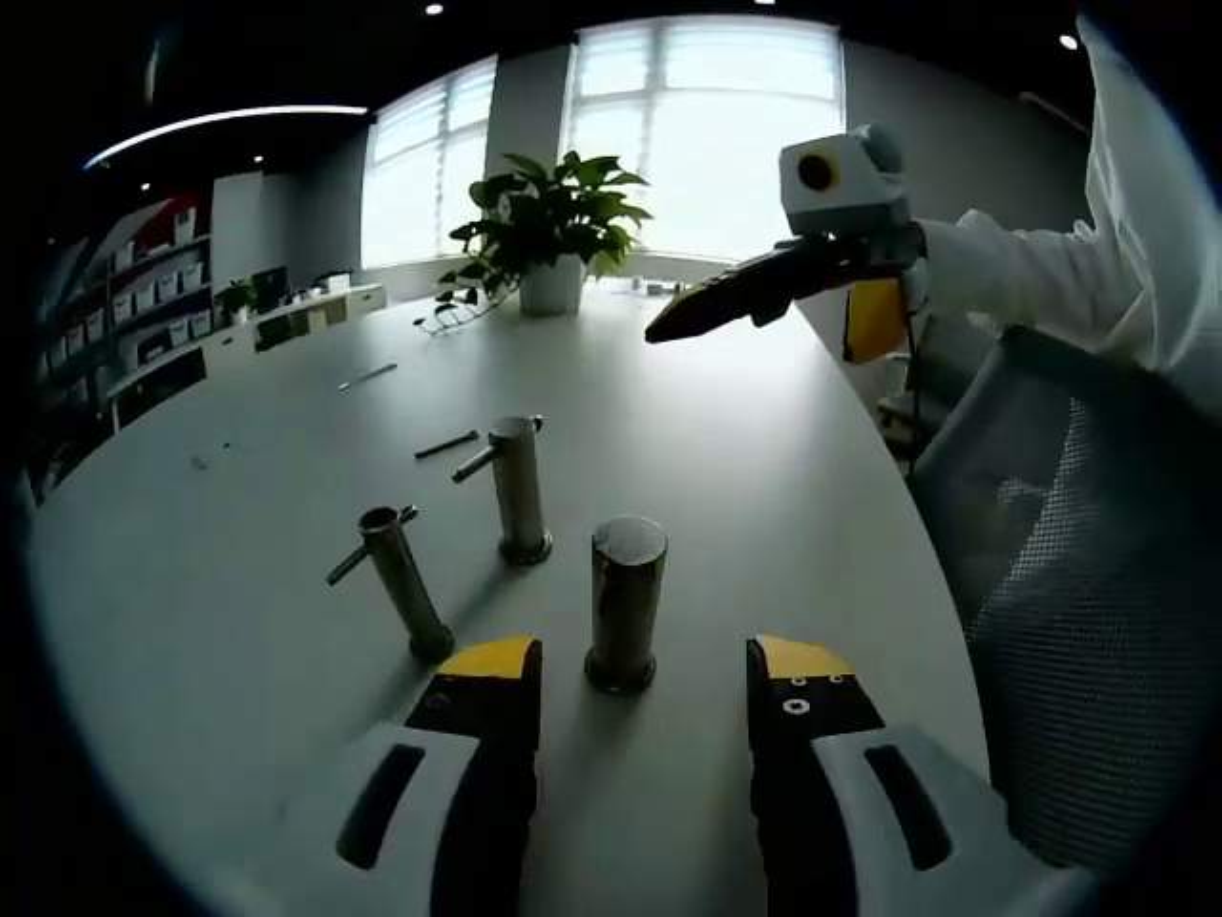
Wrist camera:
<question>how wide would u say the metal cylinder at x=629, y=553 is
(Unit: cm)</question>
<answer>approx. 1.7 cm</answer>
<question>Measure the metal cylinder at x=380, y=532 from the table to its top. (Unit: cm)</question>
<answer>approx. 6.3 cm</answer>
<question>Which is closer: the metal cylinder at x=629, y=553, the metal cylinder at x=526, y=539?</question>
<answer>the metal cylinder at x=629, y=553</answer>
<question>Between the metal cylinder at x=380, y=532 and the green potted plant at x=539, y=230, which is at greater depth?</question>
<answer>the green potted plant</answer>
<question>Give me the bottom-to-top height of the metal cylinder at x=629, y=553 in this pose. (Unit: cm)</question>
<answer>approx. 6.5 cm</answer>
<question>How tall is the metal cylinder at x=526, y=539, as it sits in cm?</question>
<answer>approx. 6.4 cm</answer>
